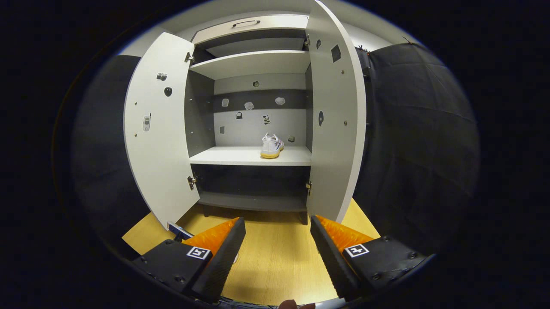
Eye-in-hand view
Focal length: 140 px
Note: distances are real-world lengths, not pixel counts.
- the point at x=282, y=77 ↔ the point at x=305, y=241 distance: 845 mm.
- depth of the point at x=282, y=77: 590 mm.
- the point at x=343, y=193 camera depth: 190 mm.
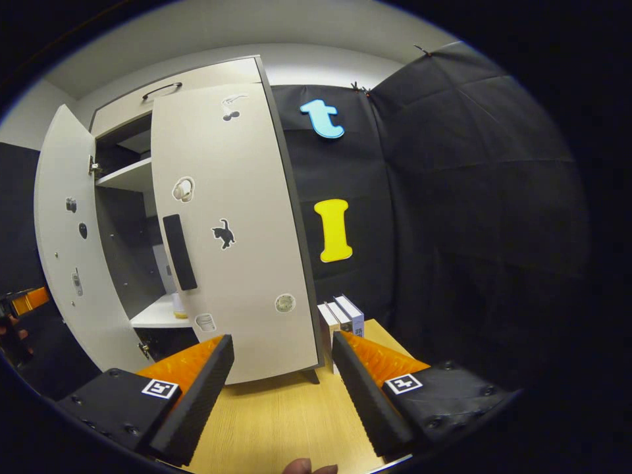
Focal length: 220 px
- the point at x=180, y=376 ↔ the point at x=255, y=226 distance: 334 mm.
- depth of the point at x=180, y=376: 67 mm.
- the point at x=279, y=164 camera depth: 388 mm.
